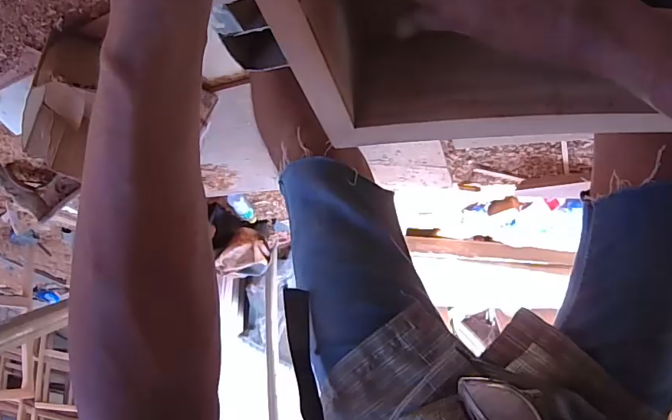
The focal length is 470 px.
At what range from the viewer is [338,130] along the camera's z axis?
0.271 m

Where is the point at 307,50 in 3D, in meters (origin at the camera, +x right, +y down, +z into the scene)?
(-0.015, -0.077, 0.218)

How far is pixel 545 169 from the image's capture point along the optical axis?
3.800ft

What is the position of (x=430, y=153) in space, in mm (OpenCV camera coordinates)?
(228, -139, 1130)

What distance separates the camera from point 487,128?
25.9cm

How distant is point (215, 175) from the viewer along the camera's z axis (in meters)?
1.338

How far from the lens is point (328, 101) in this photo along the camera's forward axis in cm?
25.3

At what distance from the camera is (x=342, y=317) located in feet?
1.312

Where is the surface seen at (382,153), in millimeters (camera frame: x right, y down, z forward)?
(114, -141, 1164)

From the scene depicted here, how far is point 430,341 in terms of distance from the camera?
37.4 cm

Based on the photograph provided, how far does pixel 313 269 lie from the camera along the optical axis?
427 millimetres

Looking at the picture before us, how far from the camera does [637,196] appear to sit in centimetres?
28.9
